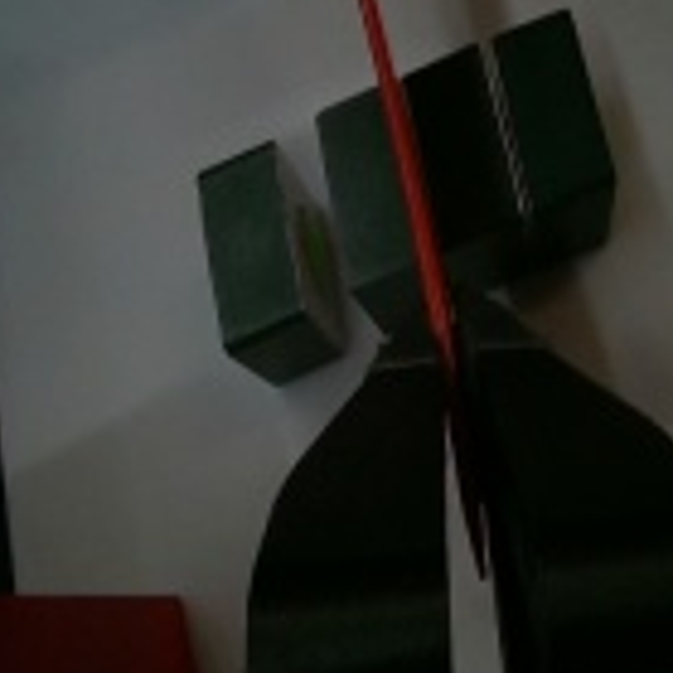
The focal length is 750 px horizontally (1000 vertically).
Query: Please report the distance between the lens and the point at (438, 510).
Result: Maybe 85mm.
Query: Between the point at (462, 428) and the point at (588, 196), which is nearer the lens?
Result: The closer one is the point at (462, 428).
Query: Based on this photo, what's the distance between the sushi roll at (530, 137) and the point at (225, 191)?
Result: It comes to 75mm.
Query: Depth reading at the sushi roll at (530, 137)?
Result: Roughly 164mm from the viewpoint.
Query: Which one's nearer, the point at (476, 210) or the point at (273, 99)?
Result: The point at (476, 210) is in front.
Query: Work out how far the point at (225, 191) is from the camera's viewpoint.
Result: 189mm, roughly.
